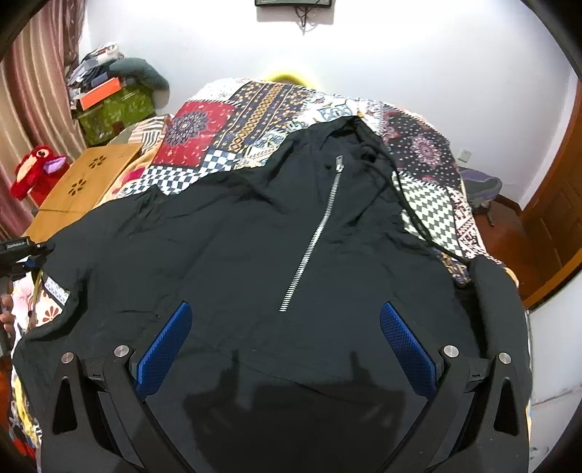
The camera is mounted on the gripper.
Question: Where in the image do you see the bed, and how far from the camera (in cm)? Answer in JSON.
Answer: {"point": [218, 120], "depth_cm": 42}

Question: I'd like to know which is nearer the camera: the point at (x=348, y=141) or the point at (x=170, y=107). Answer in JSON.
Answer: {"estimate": "point at (x=348, y=141)"}

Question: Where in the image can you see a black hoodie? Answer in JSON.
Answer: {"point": [254, 254]}

